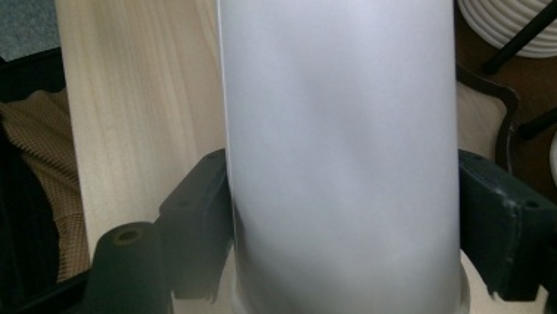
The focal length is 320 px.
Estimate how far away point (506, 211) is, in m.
0.060
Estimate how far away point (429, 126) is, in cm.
5.7
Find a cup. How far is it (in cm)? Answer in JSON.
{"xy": [342, 142], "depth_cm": 5.3}
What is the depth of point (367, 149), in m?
0.053
